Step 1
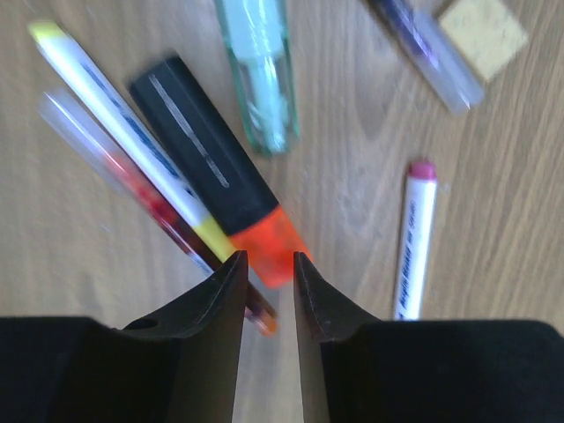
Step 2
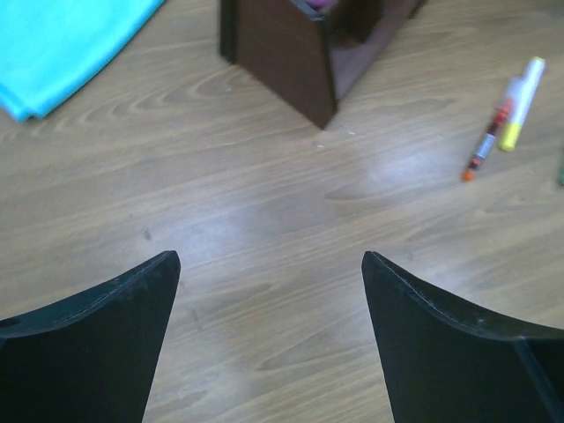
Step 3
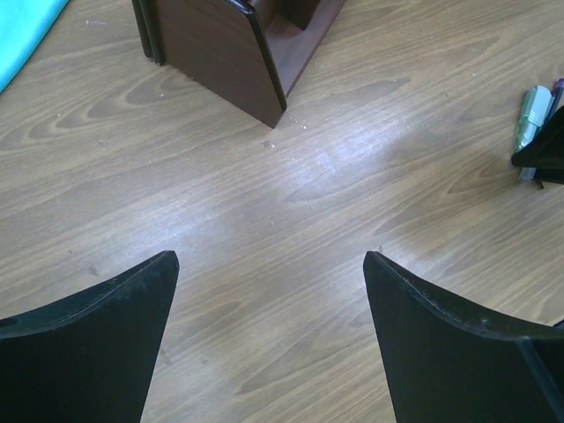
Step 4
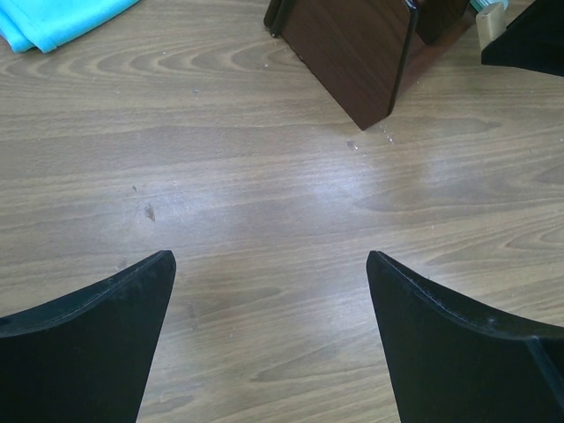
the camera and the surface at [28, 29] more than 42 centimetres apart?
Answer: Nope.
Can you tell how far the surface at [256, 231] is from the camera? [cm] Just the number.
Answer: 30.8
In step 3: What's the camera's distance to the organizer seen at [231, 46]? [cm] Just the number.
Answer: 24.1
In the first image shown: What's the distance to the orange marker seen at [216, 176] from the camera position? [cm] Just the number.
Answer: 14.0
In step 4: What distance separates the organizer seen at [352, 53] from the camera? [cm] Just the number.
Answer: 26.4
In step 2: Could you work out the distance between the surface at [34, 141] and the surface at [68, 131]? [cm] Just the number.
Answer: 3.2
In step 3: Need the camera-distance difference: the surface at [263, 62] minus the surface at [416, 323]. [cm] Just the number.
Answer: 14.6
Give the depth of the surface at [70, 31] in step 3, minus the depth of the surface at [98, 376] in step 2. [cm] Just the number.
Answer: 22.6
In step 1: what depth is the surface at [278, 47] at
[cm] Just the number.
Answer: 12.9
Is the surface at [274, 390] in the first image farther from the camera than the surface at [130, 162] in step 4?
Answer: Nope.
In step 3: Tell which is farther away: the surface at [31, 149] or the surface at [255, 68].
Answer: surface at [31, 149]
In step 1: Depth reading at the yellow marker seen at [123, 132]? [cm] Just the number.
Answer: 13.8
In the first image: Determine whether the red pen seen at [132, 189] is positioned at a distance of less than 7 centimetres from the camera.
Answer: Nope.
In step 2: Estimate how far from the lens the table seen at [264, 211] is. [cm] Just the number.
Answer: 35.0
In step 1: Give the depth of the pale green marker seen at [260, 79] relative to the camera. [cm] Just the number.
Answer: 13.2
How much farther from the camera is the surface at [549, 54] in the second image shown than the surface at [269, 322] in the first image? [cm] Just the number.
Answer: 23.9
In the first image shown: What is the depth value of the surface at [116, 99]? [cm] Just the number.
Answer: 13.6
